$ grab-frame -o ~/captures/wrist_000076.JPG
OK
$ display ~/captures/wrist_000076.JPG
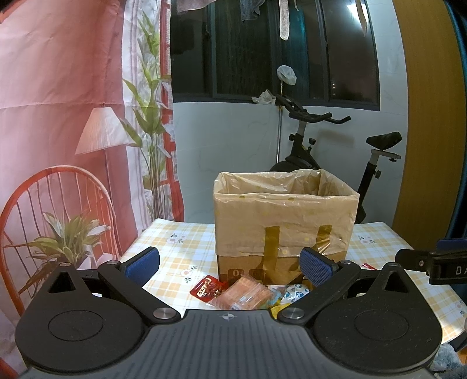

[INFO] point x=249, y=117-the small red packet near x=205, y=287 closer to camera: The small red packet near x=205, y=287.
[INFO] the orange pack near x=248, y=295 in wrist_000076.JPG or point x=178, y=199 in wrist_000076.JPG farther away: Point x=178, y=199 in wrist_000076.JPG.
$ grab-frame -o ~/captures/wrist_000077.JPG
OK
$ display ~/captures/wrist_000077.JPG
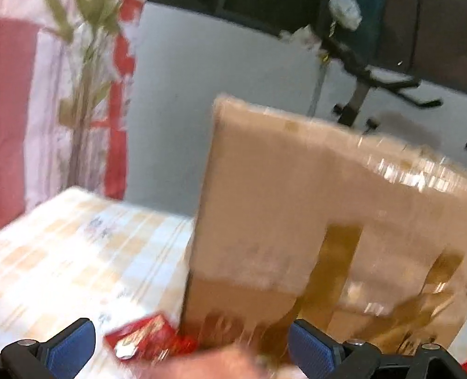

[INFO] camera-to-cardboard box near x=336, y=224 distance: 255 mm.
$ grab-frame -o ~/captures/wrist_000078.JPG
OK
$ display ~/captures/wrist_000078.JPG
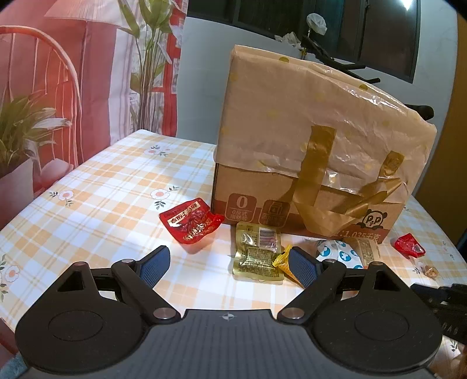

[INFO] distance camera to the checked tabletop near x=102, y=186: 331 mm.
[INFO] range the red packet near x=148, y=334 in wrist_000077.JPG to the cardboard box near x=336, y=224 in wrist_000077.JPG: 198 mm.
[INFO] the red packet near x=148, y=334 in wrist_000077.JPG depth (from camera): 299 mm.
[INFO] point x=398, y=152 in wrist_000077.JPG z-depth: 237 mm.
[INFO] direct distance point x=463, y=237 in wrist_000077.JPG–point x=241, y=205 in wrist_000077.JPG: 198 mm.
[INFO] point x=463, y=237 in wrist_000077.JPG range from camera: 253 mm.
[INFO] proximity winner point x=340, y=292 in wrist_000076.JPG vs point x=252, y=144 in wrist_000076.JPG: Point x=340, y=292 in wrist_000076.JPG.
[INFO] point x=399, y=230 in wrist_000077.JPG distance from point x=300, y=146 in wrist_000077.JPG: 107 mm.
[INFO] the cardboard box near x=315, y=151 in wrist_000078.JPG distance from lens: 229 mm.
